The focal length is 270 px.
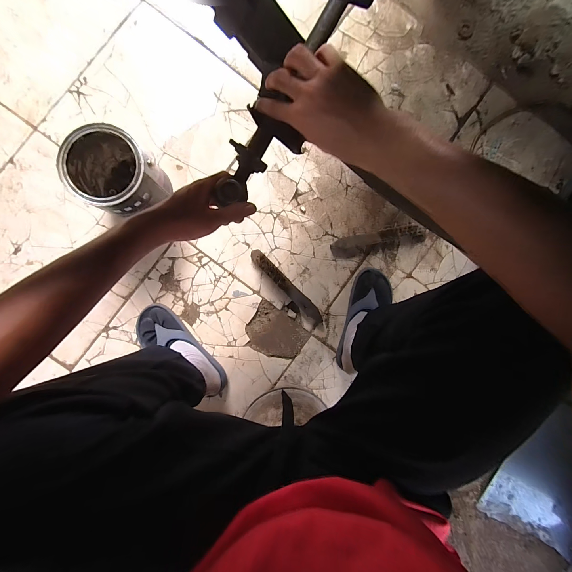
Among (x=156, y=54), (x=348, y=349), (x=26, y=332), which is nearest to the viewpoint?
(x=26, y=332)

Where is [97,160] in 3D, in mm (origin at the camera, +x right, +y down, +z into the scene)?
(-400, -267, 568)

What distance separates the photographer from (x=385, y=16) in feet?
2.18

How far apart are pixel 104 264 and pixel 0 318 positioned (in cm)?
8.3

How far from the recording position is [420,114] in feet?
2.22

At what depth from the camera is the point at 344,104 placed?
254 millimetres

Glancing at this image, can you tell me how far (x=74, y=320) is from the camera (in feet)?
0.83

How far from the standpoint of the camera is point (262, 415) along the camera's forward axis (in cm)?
55.4

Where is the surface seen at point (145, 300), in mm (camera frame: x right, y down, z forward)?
(-336, 34, 637)

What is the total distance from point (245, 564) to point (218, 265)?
538 mm

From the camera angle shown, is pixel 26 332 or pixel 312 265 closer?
pixel 26 332

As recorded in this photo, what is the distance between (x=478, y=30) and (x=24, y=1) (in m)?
1.08

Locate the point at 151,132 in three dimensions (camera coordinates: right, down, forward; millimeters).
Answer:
(-319, -364, 636)

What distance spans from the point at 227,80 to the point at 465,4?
62.7 cm

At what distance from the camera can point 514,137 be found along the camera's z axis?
2.195ft

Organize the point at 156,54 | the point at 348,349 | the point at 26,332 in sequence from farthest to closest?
the point at 156,54 → the point at 348,349 → the point at 26,332

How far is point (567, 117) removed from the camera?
2.265 ft

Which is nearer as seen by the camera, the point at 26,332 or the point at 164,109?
the point at 26,332

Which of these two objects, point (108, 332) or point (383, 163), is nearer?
point (383, 163)

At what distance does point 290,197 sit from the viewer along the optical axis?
0.67 metres

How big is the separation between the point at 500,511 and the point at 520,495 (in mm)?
60

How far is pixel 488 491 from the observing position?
2.110 ft

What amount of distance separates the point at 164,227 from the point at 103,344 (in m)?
0.47
